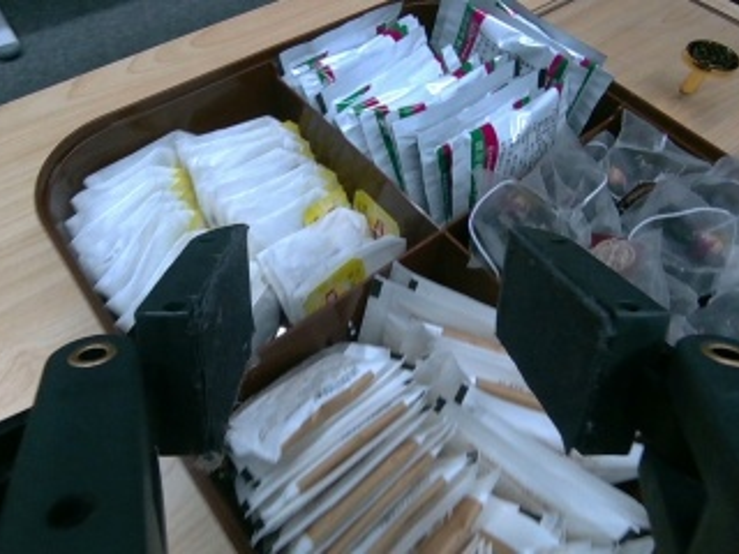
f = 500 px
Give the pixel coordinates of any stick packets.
(396, 460)
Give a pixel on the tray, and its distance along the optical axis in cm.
(100, 144), 21.2 cm
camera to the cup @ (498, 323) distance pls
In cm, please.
No cup visible.
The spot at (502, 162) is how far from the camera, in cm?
22.4 cm.
